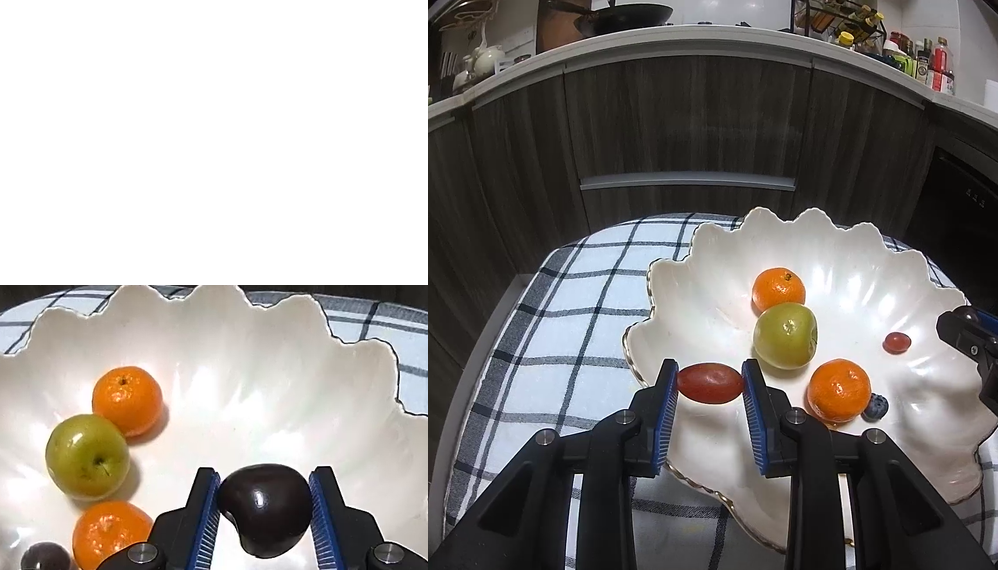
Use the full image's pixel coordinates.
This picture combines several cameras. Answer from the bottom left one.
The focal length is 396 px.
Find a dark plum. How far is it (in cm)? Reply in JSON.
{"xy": [266, 510], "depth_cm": 10.6}
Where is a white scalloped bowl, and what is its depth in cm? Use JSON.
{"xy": [232, 328], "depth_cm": 26.1}
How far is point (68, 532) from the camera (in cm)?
19.2
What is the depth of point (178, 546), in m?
0.083
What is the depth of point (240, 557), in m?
0.185
